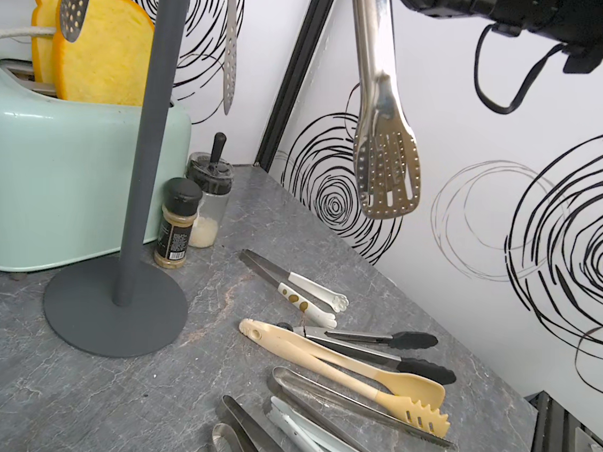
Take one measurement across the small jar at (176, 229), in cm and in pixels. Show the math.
True span ≈ 11.1 cm
Edges: (170, 268), (185, 178)
Apparent span = sqrt((185 - 170)^2 + (268 - 178)^2) = 91 px
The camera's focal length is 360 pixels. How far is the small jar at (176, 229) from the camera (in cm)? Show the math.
Distance = focal length * true span / apparent span = 360 * 11.1 / 91 = 43.9 cm
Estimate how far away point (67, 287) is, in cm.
37.4
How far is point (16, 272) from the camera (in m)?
0.365
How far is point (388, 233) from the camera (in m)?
0.742
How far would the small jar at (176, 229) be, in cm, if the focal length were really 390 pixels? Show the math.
Distance = focal length * true span / apparent span = 390 * 11.1 / 91 = 47.6 cm
